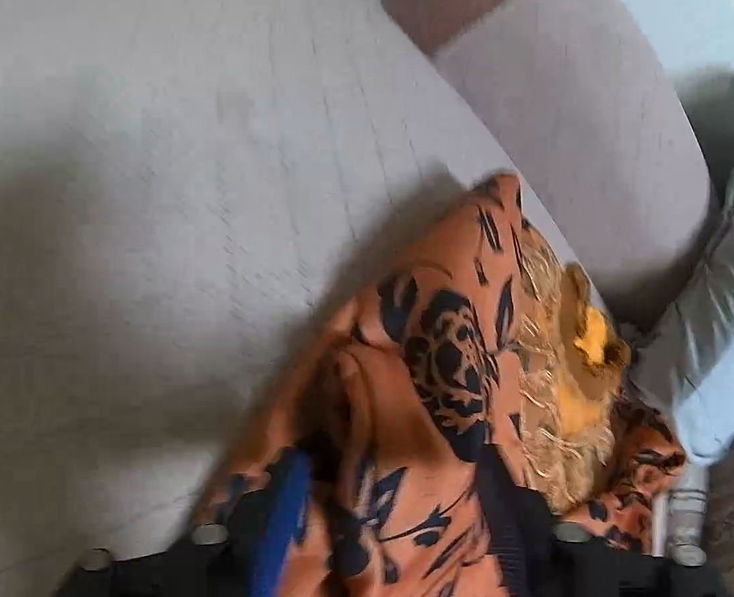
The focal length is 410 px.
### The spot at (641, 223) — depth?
41.3 cm

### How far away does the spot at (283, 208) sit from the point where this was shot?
22.6 cm

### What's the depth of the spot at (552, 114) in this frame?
35.7 cm

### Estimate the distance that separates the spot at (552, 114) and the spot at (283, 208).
30.2 cm

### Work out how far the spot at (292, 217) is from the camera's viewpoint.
22.9 cm

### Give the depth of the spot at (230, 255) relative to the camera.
19.7 cm

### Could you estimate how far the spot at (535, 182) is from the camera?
39.5 cm

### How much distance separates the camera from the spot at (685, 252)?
42.1 cm

